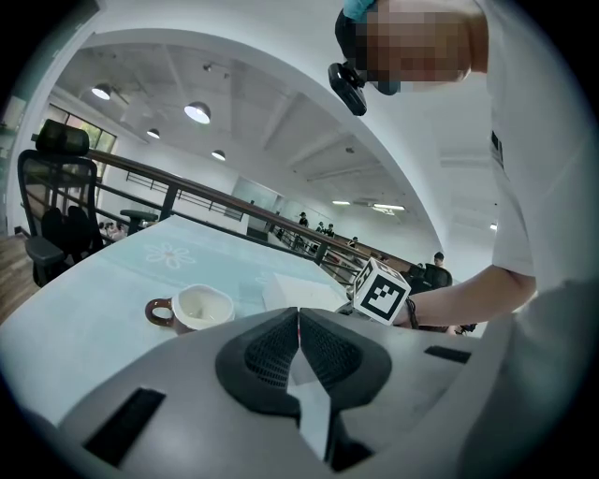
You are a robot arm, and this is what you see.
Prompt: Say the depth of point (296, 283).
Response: Close to 400 mm.

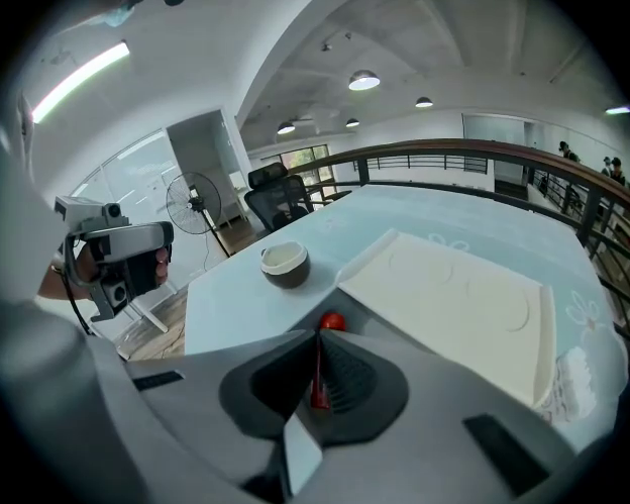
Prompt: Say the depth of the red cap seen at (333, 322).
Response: Close to 177 mm.

